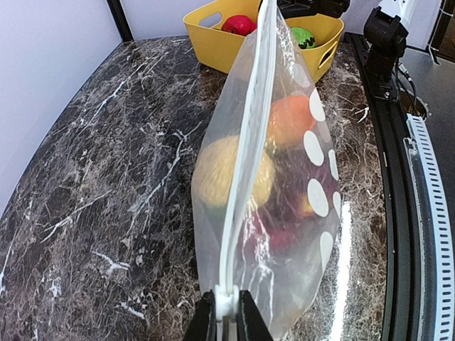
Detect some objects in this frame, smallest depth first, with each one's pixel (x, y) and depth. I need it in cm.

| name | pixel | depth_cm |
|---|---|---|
| orange fruit | [291, 116] | 16.4 |
| green fruit | [305, 39] | 43.2 |
| yellow plastic basket | [217, 49] | 43.5 |
| red fruit | [241, 25] | 50.3 |

